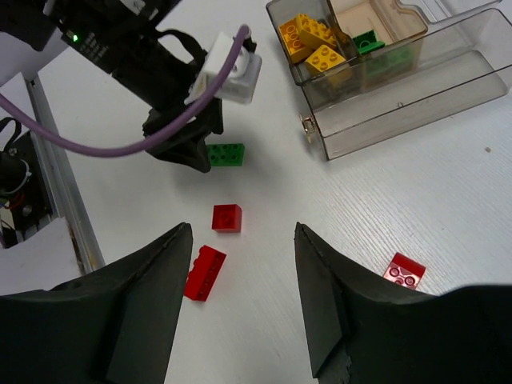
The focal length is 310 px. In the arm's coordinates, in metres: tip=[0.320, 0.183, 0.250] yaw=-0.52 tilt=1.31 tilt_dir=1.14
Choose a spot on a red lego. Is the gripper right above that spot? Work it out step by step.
Red lego: at (203, 274)
Where the gripper would land: (310, 290)
Error right in the image: about -0.121 m
Error up in the image: about 0.018 m
Image right, in the arm's axes = (cos(yaw), sin(yaw)) = (cos(-0.52), sin(-0.52)) = (0.868, -0.497)
Image up, in the arm's axes = (-sin(yaw), cos(yaw)) = (0.497, 0.868)
Move = error right * image right + error up * image up = -0.121 * (0.868, -0.497) + 0.018 * (0.497, 0.868) = (-0.096, 0.076) m
Goal = tip + move = (0.320, 0.183) + (-0.096, 0.076) = (0.224, 0.259) m
Distance to move = sqrt((-0.096)^2 + 0.076^2) = 0.122 m
Lined up (within 0.02 m)? 0.122 >= 0.02, so no
